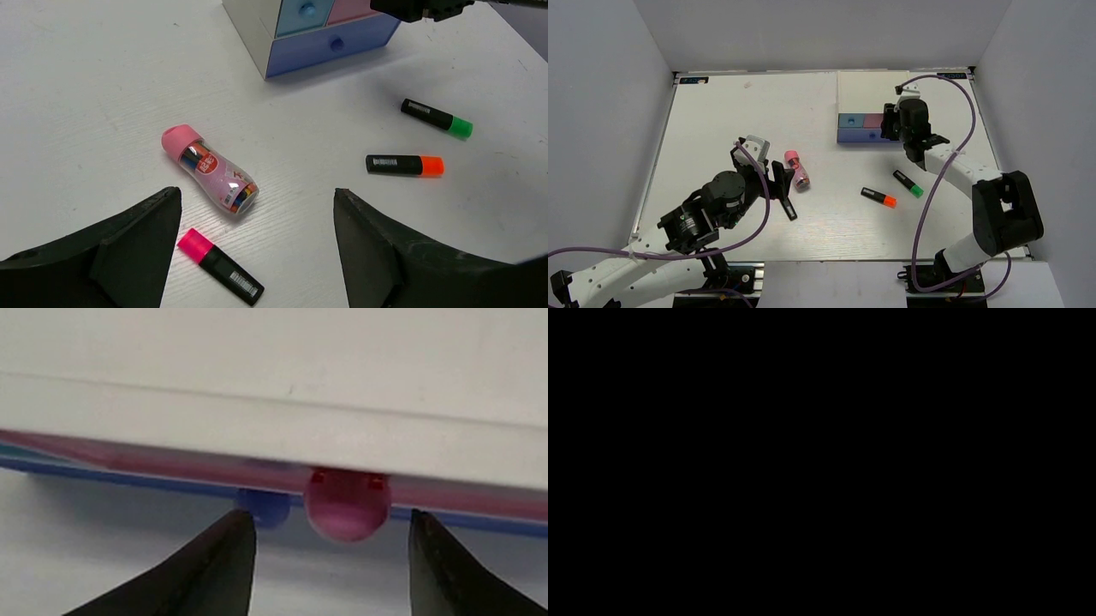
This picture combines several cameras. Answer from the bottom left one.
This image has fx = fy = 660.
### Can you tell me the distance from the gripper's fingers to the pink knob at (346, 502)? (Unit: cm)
1.2 cm

